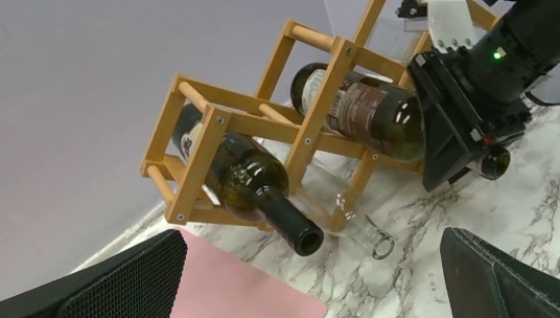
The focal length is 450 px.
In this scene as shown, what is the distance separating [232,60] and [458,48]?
50.4cm

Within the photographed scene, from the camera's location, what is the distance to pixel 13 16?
587 millimetres

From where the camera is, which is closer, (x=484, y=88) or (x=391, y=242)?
(x=484, y=88)

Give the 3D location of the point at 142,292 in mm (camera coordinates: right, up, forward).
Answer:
(-35, -34, 119)

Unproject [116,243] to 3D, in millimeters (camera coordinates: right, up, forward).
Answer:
(-253, -133, 734)

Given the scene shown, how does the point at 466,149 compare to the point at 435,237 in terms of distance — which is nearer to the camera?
the point at 466,149

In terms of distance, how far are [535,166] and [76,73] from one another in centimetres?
62.7

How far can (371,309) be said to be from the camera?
18.78 inches

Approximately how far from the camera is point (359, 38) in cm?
61.7

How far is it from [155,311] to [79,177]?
2.020 ft

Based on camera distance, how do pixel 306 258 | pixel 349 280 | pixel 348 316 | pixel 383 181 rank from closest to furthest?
pixel 348 316
pixel 349 280
pixel 306 258
pixel 383 181

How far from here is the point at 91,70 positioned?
2.175 ft

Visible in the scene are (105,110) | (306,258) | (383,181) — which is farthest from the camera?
(105,110)

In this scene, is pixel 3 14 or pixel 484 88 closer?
pixel 484 88

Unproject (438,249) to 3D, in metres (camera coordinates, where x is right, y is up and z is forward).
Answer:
(0.186, -0.106, 0.510)

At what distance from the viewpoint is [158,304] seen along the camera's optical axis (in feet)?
0.425

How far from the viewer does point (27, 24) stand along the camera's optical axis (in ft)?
1.963

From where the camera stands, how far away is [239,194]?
0.441 metres

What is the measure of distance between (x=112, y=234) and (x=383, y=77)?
0.493 metres

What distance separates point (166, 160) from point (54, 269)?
0.291 meters

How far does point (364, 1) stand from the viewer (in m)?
0.863

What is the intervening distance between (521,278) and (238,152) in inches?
15.23

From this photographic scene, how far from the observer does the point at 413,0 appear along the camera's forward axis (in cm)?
40.2
